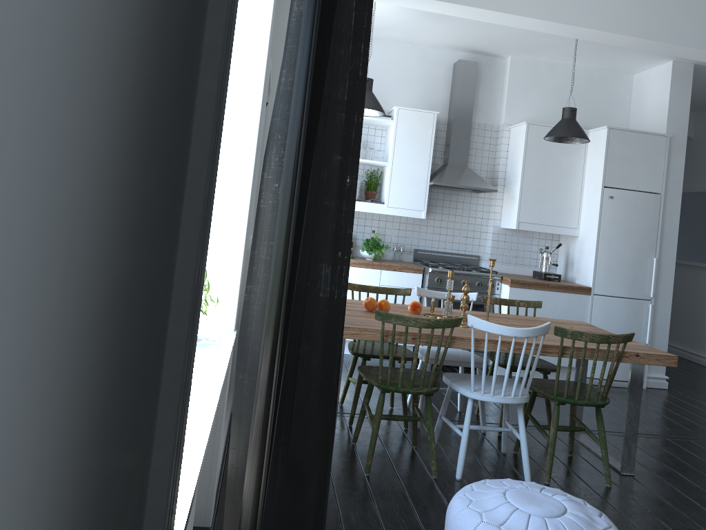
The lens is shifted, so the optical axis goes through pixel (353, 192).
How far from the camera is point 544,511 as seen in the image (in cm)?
200

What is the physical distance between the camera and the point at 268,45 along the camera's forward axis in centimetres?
247

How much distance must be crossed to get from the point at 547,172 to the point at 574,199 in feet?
1.22

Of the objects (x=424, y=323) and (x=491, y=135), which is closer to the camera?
(x=424, y=323)

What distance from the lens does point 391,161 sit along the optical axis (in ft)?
19.0

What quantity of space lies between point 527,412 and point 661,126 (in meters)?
3.57

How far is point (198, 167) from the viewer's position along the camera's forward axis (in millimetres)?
766

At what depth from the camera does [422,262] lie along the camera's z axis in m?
5.86

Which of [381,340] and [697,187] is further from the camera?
[697,187]

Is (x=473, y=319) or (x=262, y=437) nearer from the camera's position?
(x=262, y=437)

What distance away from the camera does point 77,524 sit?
16.9 inches

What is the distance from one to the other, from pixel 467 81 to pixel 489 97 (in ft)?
1.28

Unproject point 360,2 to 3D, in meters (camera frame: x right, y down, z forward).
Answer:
(0.01, -0.16, 0.51)

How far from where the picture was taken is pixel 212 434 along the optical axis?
7.88 feet

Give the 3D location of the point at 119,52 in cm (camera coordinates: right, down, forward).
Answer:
(-15, -9, 40)

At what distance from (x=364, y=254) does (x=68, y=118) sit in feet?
18.0

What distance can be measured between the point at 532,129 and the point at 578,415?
2.77m

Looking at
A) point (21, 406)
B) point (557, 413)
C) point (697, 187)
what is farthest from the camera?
point (697, 187)

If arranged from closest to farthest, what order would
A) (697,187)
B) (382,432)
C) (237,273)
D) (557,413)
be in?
(237,273)
(557,413)
(382,432)
(697,187)

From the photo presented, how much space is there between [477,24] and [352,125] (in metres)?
5.24

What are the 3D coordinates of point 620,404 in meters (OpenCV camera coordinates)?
(2.18, 1.73, 4.95)

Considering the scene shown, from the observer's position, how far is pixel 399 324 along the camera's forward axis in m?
3.04

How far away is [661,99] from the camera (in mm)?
5894
